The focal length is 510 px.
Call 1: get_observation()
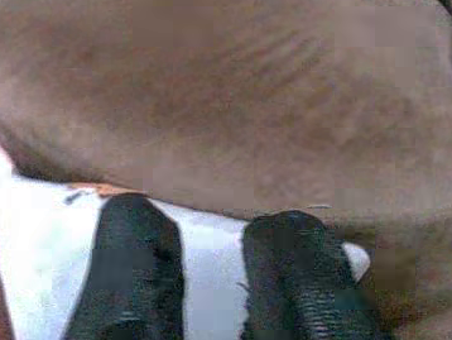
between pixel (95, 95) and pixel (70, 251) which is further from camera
Pixel (95, 95).

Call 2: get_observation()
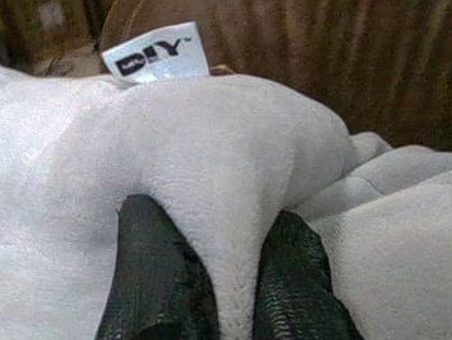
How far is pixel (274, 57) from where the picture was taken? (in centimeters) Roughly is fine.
78 cm.

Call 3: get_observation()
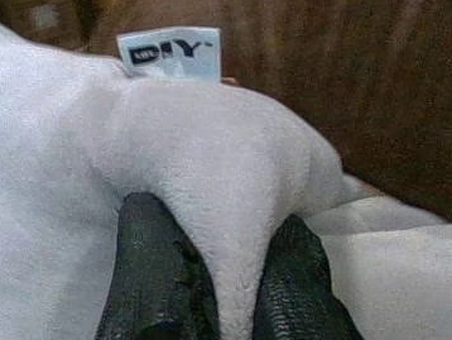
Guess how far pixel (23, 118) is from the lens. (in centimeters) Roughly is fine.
11 cm.

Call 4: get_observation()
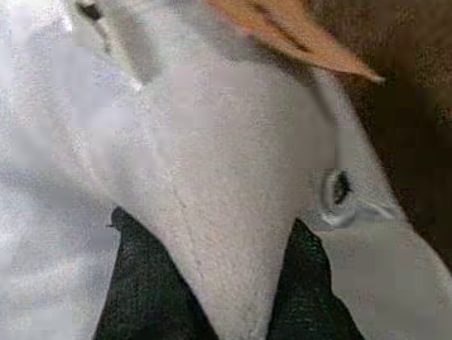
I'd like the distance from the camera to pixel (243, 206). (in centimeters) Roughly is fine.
7 cm.

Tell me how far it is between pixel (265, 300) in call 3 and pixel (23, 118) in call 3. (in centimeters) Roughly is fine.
8 cm.

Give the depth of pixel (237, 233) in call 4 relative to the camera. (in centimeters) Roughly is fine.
6 cm.

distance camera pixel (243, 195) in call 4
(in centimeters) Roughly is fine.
7 cm.

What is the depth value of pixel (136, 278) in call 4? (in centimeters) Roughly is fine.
6 cm.

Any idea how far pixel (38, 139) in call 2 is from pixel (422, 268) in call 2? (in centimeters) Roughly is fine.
9 cm.

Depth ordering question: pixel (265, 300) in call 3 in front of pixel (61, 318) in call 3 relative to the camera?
Yep.

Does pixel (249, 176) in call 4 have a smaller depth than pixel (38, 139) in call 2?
Yep.

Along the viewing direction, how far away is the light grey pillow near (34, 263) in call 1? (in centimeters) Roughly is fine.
34 cm.

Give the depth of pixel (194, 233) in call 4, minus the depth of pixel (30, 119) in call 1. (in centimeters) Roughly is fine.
-39 cm.

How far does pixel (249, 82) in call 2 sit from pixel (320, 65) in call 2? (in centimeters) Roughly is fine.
67 cm.

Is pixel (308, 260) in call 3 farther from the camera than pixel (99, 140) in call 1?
Nope.

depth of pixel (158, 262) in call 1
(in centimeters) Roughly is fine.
8 cm.

